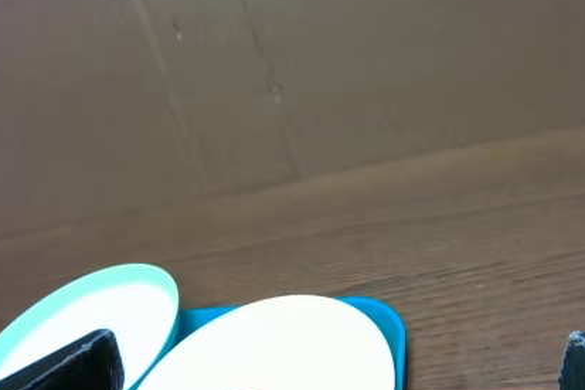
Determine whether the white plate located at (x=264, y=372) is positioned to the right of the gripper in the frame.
no

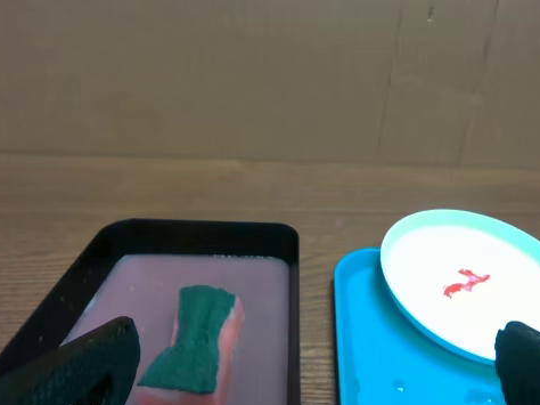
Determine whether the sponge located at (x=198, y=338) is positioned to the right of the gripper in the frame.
no

